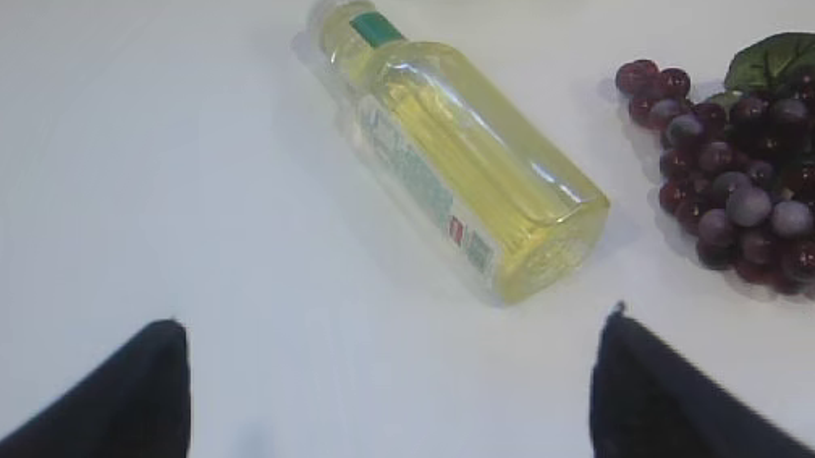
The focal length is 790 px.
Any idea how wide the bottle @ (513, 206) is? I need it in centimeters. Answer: about 7.2 centimeters
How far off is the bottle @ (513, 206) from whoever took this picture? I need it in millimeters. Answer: about 358 millimeters
